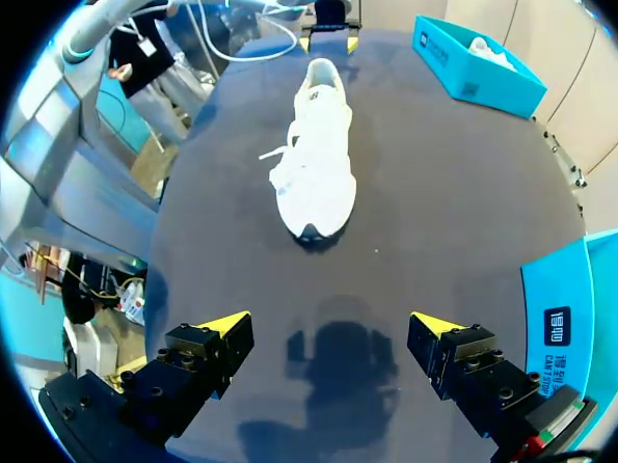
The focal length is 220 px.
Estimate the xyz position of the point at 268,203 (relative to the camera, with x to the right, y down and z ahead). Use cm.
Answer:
(-6.2, -4.2, 32.6)

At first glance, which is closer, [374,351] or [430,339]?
[430,339]

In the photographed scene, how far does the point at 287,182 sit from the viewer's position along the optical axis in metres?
0.252

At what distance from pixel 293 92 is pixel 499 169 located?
0.467 meters

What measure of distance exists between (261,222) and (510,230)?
404mm

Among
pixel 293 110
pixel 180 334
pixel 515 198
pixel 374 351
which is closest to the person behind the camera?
pixel 180 334

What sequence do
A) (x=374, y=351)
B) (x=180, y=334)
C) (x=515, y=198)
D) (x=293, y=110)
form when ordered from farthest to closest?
(x=293, y=110), (x=515, y=198), (x=374, y=351), (x=180, y=334)

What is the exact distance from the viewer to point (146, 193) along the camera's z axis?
2.163 ft

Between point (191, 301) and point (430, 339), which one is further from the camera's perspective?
point (191, 301)

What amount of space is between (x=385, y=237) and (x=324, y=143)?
0.146 m

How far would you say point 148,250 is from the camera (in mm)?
639

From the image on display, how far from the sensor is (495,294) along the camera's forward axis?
0.718 feet

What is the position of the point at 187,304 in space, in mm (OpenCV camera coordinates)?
(-191, 111, 289)

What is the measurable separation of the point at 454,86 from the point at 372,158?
1.060ft

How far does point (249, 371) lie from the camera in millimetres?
243

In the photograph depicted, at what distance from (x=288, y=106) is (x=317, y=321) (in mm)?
412

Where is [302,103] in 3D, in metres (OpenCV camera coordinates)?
(-0.013, -0.188, 0.283)

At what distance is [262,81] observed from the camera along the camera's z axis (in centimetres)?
47.6

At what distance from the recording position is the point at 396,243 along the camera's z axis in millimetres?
274

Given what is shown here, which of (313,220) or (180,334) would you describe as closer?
(180,334)

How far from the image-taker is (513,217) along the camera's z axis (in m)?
0.251

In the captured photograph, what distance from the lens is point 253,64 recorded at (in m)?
0.538

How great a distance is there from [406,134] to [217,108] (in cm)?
45.1
